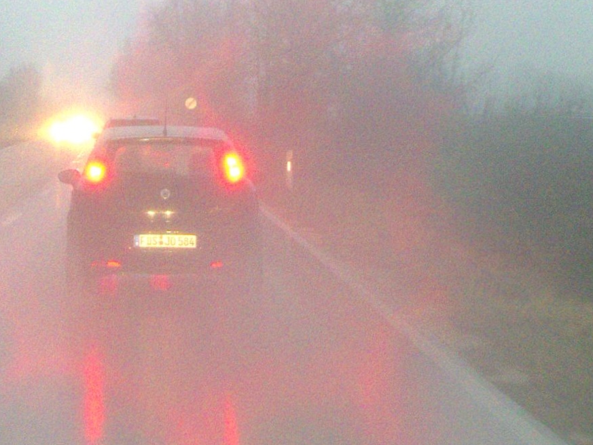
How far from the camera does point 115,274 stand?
61.0 feet

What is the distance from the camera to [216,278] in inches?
729

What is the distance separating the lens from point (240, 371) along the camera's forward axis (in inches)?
732

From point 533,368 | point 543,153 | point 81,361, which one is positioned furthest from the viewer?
point 543,153

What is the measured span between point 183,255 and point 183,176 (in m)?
0.62

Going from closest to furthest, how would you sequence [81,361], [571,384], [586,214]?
[571,384] < [81,361] < [586,214]

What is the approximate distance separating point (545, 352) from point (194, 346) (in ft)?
14.0

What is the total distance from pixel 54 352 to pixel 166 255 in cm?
118

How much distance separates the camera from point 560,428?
1180 cm

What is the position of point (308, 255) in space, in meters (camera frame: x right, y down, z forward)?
(0.10, 0.26, 18.56)

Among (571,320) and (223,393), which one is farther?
(223,393)

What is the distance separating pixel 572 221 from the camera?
34.2 m

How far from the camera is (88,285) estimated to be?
18336 mm

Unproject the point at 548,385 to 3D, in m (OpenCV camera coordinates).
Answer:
(1.47, 0.94, 13.69)

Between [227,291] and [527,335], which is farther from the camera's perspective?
[227,291]

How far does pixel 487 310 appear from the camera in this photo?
17.5 m

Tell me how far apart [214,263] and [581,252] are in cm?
1598

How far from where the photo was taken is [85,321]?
18.5 metres

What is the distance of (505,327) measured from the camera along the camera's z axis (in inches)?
669

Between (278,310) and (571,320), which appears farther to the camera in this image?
(278,310)

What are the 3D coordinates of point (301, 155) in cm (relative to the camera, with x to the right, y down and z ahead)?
(9, -130, 4590)

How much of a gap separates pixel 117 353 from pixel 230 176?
65.8 inches

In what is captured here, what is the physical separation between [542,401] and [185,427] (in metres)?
6.27
